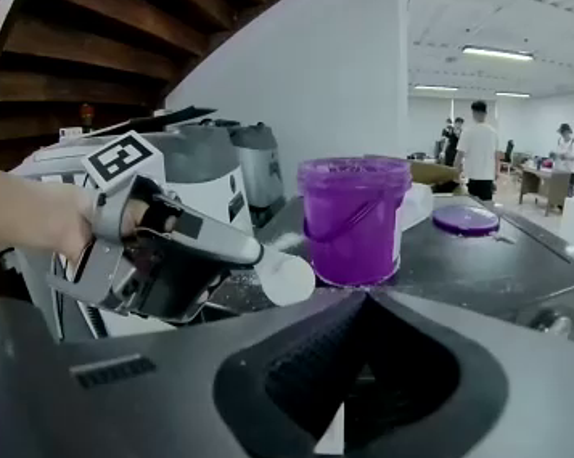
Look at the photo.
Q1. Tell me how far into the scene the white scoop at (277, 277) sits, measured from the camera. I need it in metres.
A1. 0.24

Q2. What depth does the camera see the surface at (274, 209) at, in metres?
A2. 1.41

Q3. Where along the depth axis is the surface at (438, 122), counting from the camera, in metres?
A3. 4.31

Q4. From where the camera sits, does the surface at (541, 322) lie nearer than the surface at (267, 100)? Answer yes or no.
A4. Yes.

